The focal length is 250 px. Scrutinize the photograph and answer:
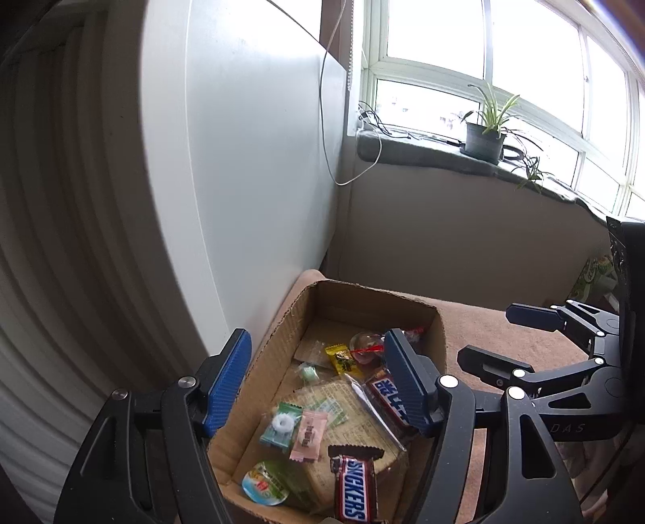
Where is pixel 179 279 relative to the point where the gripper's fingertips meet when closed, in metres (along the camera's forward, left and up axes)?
(0.002, 0.083, 0.028)

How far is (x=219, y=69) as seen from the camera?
0.395 feet

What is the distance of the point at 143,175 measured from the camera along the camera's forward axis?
9.2 cm

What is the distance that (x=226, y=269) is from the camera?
20.4 centimetres

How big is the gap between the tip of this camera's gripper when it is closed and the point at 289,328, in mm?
143

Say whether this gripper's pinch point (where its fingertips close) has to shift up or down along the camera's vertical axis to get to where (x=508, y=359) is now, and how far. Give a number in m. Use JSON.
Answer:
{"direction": "down", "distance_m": 0.018}

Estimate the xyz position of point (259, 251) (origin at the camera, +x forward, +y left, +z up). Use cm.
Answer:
(26.7, 6.4, 1.8)

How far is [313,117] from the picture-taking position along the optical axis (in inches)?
13.91

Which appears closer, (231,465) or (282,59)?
(231,465)

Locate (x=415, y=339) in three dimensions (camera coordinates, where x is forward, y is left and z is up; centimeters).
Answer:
(26.9, -11.6, -8.4)

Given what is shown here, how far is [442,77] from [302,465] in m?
1.612

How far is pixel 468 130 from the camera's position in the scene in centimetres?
60.8

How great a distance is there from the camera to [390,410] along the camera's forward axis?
18.2 centimetres

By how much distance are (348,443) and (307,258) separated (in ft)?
1.238

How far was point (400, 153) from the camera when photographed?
2.066 ft

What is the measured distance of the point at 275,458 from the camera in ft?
0.561

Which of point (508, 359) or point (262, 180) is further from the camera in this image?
point (262, 180)

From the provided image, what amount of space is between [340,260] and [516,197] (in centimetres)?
65.5

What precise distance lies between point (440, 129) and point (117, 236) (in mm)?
1547

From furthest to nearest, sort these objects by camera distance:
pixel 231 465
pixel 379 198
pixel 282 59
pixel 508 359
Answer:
pixel 379 198 → pixel 282 59 → pixel 231 465 → pixel 508 359

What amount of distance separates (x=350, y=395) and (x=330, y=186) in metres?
0.504

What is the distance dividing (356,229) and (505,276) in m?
0.592

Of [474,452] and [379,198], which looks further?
[379,198]

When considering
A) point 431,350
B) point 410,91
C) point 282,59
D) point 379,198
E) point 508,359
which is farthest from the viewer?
point 410,91

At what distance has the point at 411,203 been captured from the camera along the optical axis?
0.700 m

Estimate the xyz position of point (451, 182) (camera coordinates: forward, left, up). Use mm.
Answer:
(628, -397, 253)

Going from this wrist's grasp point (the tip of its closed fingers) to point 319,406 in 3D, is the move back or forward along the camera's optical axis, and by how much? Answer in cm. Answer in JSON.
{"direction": "forward", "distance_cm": 6.9}
